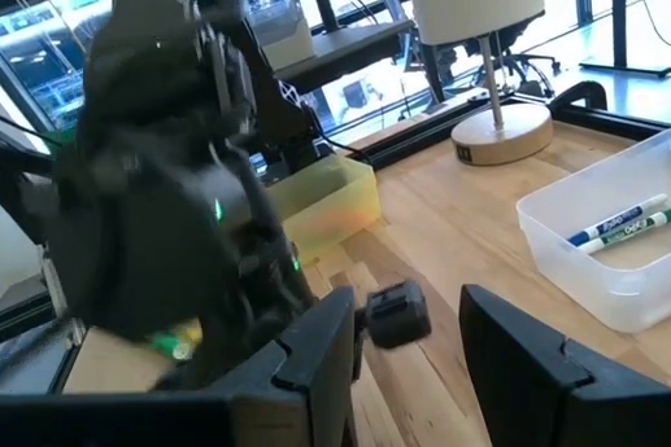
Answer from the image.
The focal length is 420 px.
Prompt: Camera-to-yellow bin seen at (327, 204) range?
Response: Estimated at 0.50 meters.

Prompt: Horizontal alignment with the yellow bin requires moving which way, left or right?
Response: I'm going with left.

Prompt: How far should the hand move laterally to line up with the green marker seen at (665, 217)?
Response: It comes to 0.25 meters to the right.

Prompt: The blue marker seen at (627, 215) closer than 0.5 meters to the fingertips?
Response: yes

